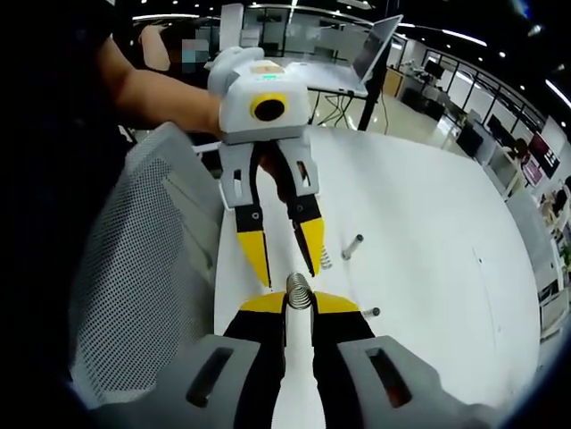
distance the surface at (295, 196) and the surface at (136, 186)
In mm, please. 181 millimeters
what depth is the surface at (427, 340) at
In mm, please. 191 millimeters
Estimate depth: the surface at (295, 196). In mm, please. 162 millimeters
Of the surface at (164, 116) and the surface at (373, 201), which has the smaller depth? the surface at (164, 116)
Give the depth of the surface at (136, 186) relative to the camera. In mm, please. 158 millimeters
